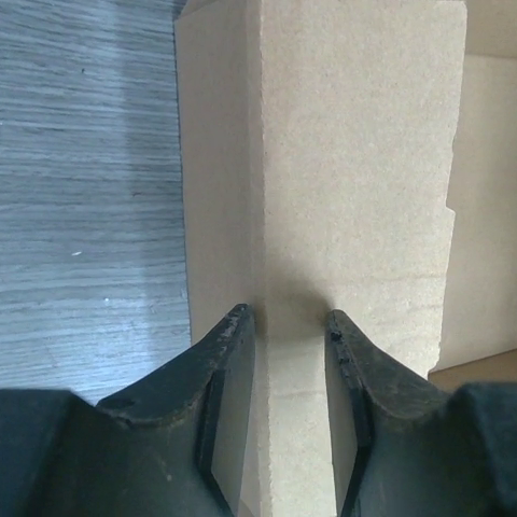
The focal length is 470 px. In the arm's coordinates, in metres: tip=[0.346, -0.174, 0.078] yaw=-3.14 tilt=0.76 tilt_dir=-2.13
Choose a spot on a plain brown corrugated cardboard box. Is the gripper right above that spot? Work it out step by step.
Plain brown corrugated cardboard box: at (324, 105)
Going straight down, the gripper lands at: (287, 317)
Error right in the picture ≈ 0.004 m
Error up in the picture ≈ 0.064 m
Picture right, in the arm's axes = (cos(yaw), sin(yaw)) = (cos(-3.14), sin(-3.14)) = (-1.000, -0.002)
Picture up, in the arm's axes = (-sin(yaw), cos(yaw)) = (0.002, -1.000)
Move = error right × picture right + error up × picture up = 0.004 × (-1.000, -0.002) + 0.064 × (0.002, -1.000) = (-0.004, -0.064) m
New position = tip + move = (0.346, -0.174) + (-0.004, -0.064) = (0.342, -0.238) m
Distance to move = √((-0.004)² + (-0.064)²) = 0.064 m
Lined up (within 0.02 m)? 0.064 ≥ 0.02, so no
